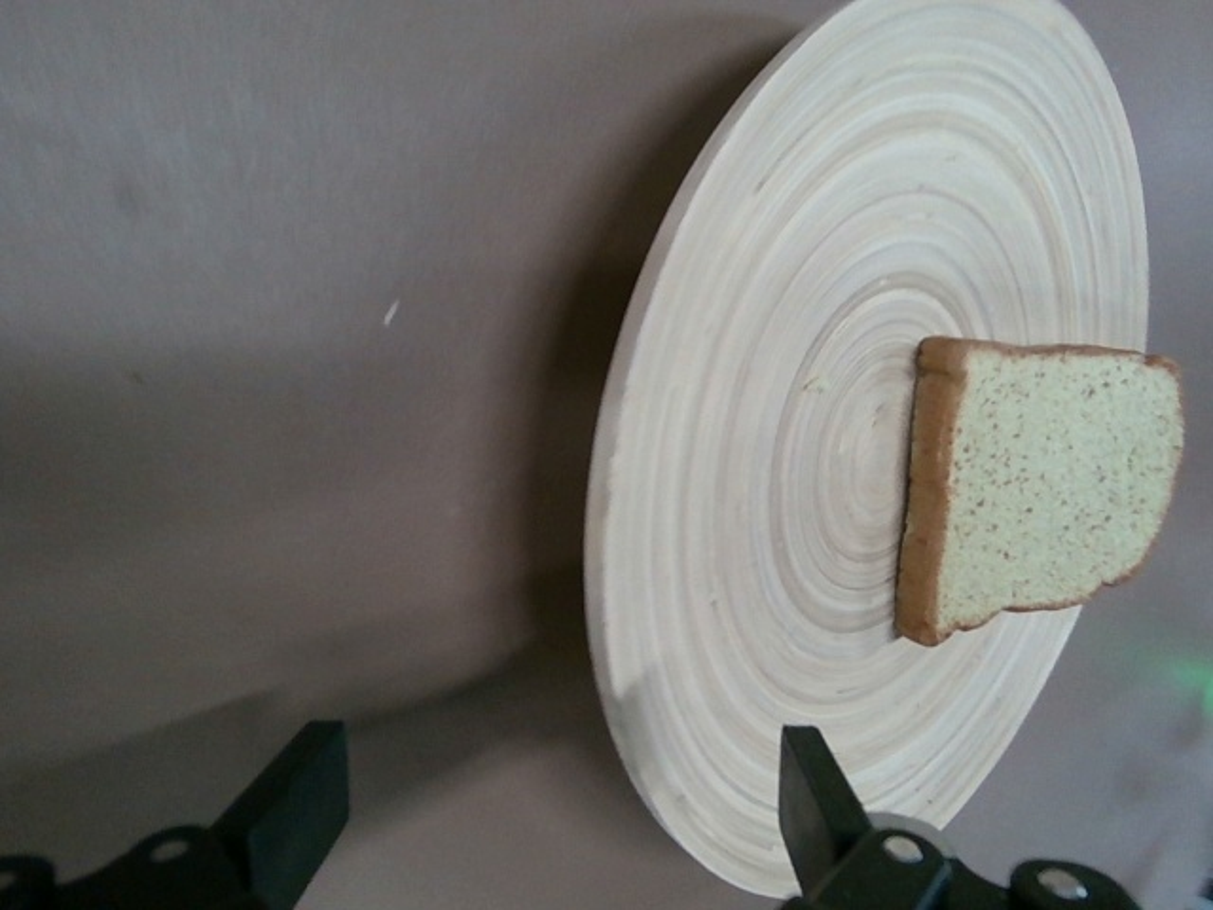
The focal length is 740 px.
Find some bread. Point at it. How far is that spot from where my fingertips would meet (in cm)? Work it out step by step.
Where the fingertips would meet: at (566, 741), depth ~ 16.4 cm
Bread: at (1041, 486), depth ~ 27.8 cm
Forward = object depth - fingertip depth = 27.8 - 16.4 = 11.4 cm
Right of the fingertips ~ 17.4 cm
Down from the fingertips ~ -5.3 cm
Distance = sqrt(forward**2 + right**2 + down**2) = sqrt(11.4**2 + 17.4**2 + (-5.3)**2) = 21.5 cm
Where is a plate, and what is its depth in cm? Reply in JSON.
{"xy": [796, 493], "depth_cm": 22.9}
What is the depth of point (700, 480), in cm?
18.7
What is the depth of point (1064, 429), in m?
0.28
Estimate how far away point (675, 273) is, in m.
0.16
